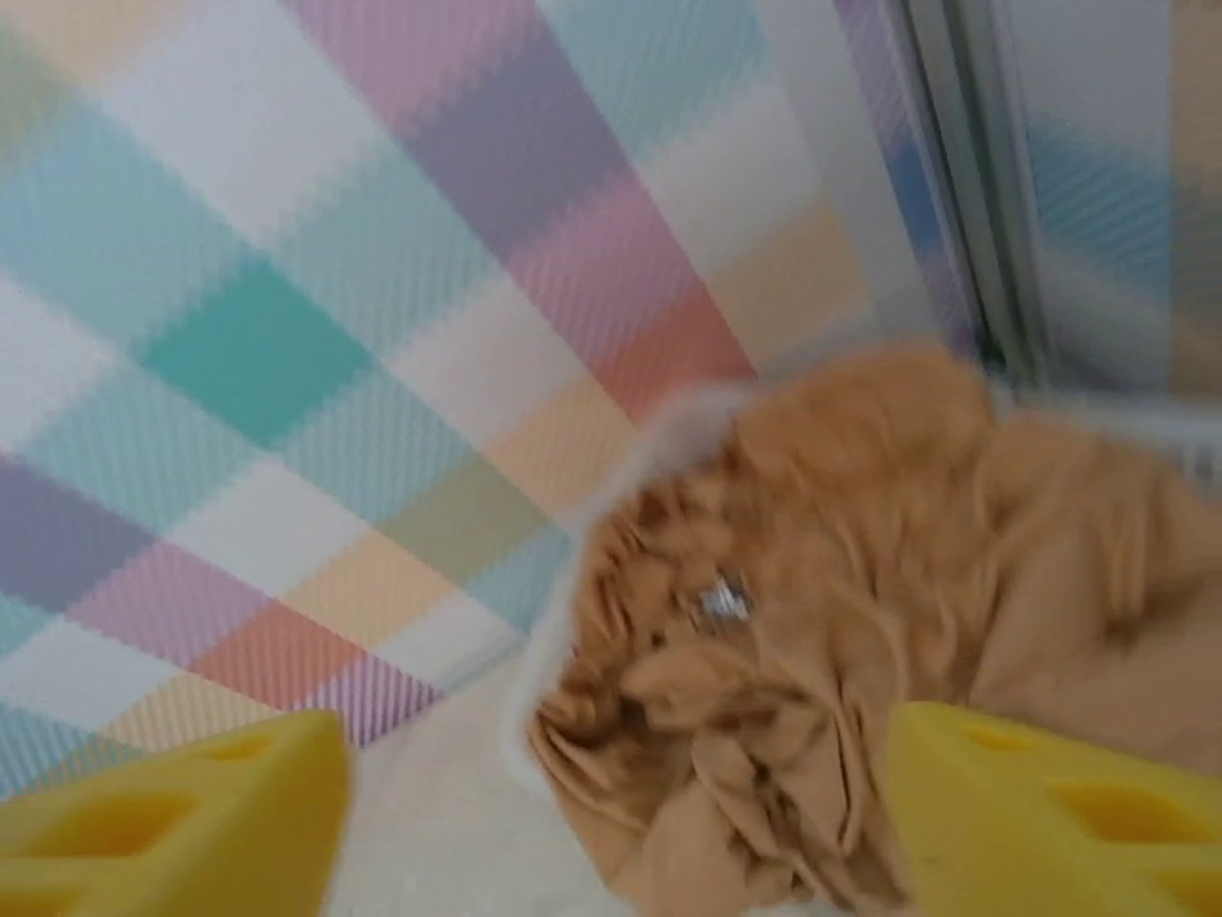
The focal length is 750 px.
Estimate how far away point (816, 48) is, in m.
0.390
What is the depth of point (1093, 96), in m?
0.352
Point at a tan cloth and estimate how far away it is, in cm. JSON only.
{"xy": [930, 549], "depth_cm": 36.6}
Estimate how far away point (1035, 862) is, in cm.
6.2
